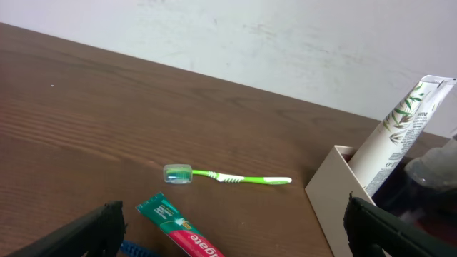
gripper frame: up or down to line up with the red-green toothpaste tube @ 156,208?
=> The gripper should go down.
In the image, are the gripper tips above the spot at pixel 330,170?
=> No.
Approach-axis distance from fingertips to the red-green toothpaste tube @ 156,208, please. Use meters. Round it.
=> 0.12m along the approach axis.
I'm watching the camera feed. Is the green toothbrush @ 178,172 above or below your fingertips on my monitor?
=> The green toothbrush @ 178,172 appears above the fingertips in the image.
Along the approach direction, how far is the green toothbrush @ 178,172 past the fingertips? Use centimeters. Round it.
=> 18cm in the pointing direction.
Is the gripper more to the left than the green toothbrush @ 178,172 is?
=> No
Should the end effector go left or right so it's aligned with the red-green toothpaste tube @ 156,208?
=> The red-green toothpaste tube @ 156,208? left.
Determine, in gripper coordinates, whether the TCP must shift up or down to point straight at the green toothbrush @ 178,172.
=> It's down.
